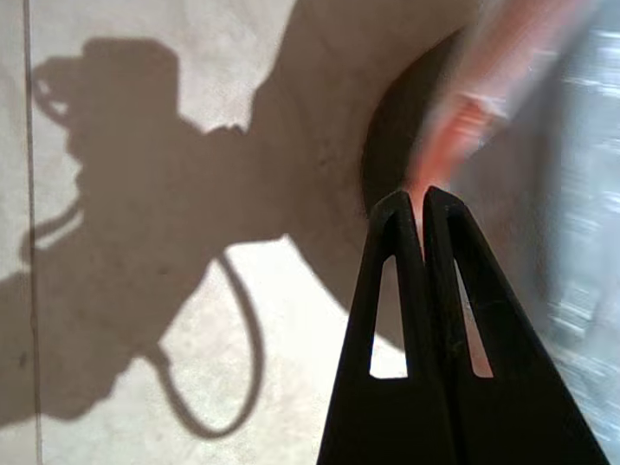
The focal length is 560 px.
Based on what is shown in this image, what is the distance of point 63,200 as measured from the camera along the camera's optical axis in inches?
14.27

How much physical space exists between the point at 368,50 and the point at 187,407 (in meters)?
0.272

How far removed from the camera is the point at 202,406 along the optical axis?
0.396m

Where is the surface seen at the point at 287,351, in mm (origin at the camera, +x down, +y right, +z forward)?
(84, -15, 401)

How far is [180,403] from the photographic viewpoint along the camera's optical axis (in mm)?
393

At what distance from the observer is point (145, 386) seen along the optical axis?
388mm

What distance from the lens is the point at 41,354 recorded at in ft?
1.225

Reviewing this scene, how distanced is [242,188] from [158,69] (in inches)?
3.52

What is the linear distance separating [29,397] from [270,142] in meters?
0.224

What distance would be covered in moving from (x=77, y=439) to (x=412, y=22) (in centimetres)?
35.8

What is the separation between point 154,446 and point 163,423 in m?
0.017

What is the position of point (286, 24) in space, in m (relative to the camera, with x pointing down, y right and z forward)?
(-0.135, -0.015, 0.369)

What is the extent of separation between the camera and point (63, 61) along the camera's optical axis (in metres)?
0.351

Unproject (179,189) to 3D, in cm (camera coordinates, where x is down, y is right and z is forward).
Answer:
(-2.8, -8.3, 37.3)

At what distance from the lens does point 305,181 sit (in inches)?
15.22

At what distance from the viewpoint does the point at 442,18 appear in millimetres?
387

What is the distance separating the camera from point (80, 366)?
37.9 centimetres

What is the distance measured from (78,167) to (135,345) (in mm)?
119
